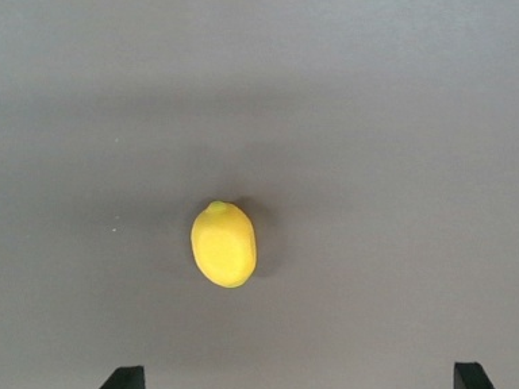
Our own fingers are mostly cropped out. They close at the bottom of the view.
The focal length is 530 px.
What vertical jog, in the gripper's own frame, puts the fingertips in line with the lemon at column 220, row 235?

32 mm down.

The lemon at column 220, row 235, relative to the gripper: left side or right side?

Left.

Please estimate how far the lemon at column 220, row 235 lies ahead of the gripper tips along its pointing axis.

347 mm.

